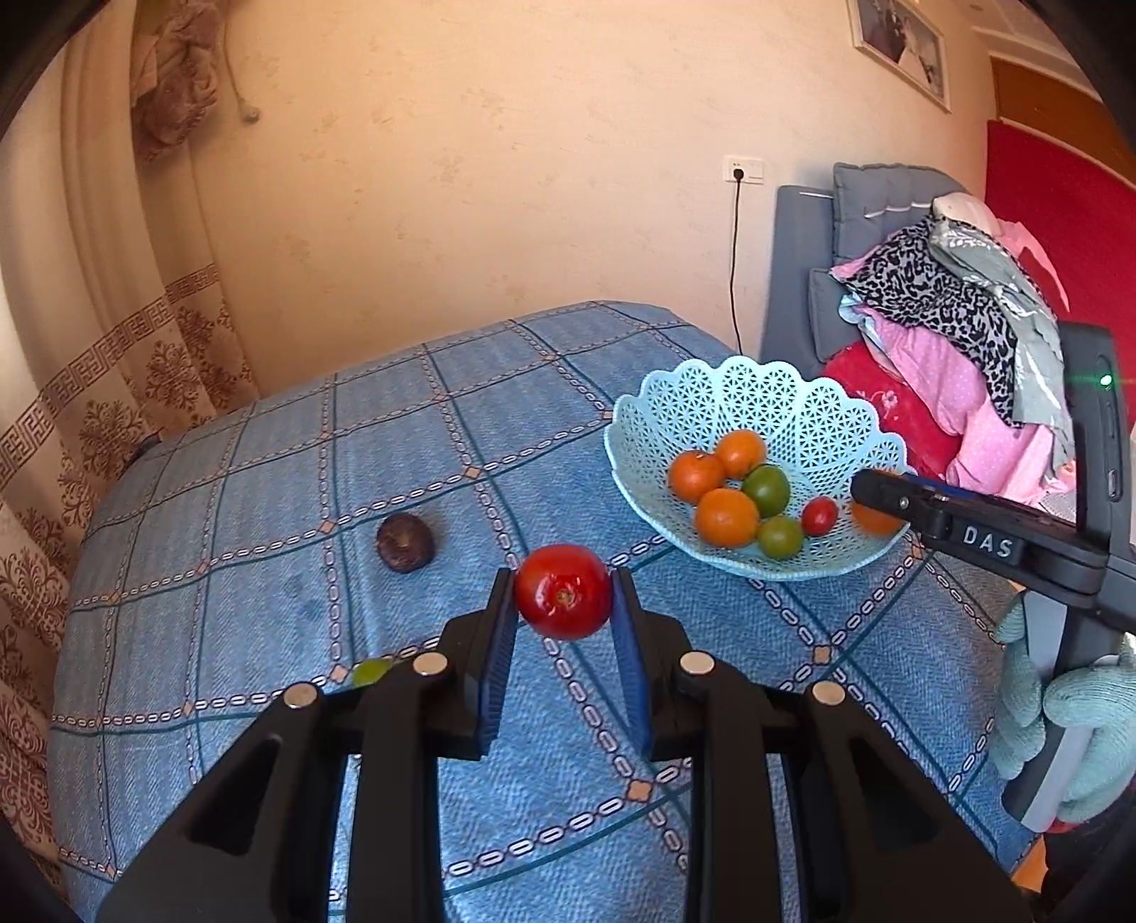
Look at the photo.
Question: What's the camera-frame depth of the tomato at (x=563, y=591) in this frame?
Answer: 11.0 centimetres or so.

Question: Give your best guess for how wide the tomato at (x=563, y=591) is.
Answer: Roughly 2.6 centimetres.

